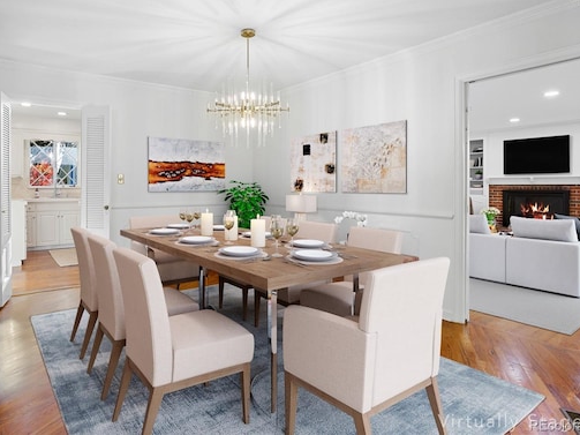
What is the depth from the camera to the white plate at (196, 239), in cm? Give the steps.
Edges: (178, 240), (214, 240)
Actual size across the line of sight ≈ 23.6 cm
Size in the image = 214 - 178 = 36 px
Focal length ≈ 400 px
Distance from the camera = focal length * actual size / size in the image = 400 * 23.6 / 36 = 262.2 cm
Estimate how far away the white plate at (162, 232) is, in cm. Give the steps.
Edges: (148, 231), (179, 231)
Actual size across the line of sight ≈ 23.6 cm
Size in the image = 179 - 148 = 31 px
Distance from the camera = focal length * actual size / size in the image = 400 * 23.6 / 31 = 304.5 cm
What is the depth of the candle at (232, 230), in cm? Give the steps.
Edges: (231, 217), (231, 241)
Actual size across the line of sight ≈ 16.4 cm
Size in the image = 241 - 217 = 24 px
Distance from the camera = focal length * actual size / size in the image = 400 * 16.4 / 24 = 273.3 cm
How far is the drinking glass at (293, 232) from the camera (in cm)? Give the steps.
Edges: (293, 217), (290, 242)
Actual size across the line of sight ≈ 15.3 cm
Size in the image = sqrt((293 - 290)^2 + (242 - 217)^2) = 25 px
Distance from the camera = focal length * actual size / size in the image = 400 * 15.3 / 25 = 244.8 cm
